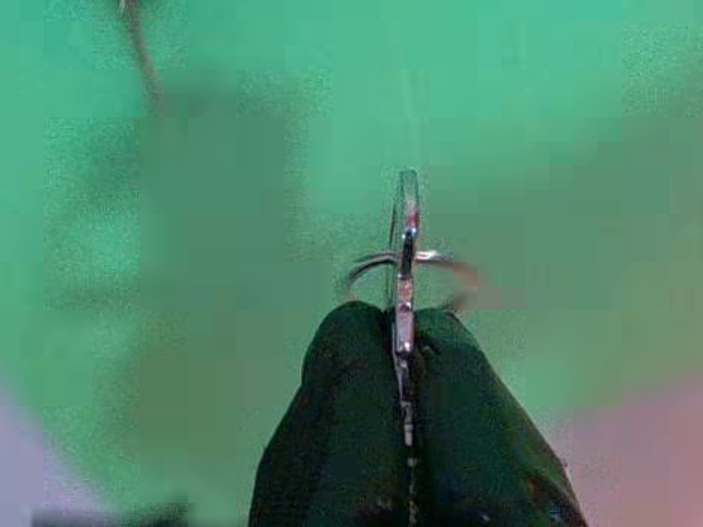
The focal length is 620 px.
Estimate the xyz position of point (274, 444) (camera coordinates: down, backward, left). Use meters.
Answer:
(0.021, -0.070, 0.009)

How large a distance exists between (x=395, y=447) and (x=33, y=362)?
179mm

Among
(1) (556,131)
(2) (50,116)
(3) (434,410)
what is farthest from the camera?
(1) (556,131)

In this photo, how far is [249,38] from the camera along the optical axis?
0.534 feet

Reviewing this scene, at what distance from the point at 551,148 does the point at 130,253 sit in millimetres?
144

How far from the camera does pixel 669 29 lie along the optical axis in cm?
19.9

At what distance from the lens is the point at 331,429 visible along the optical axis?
6.8 centimetres

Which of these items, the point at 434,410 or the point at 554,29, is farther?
the point at 554,29

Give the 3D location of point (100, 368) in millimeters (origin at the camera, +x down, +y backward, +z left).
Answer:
(37, -213, 89)

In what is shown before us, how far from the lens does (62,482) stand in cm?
24.6

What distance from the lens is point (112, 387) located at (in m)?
0.220

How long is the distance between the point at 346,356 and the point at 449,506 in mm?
26

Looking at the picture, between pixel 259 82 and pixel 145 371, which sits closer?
pixel 259 82

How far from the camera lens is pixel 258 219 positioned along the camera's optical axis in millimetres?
197

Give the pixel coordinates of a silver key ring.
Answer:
[404,268]

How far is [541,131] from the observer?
20.7cm

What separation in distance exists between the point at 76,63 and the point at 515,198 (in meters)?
0.146

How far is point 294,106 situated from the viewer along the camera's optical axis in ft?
0.583
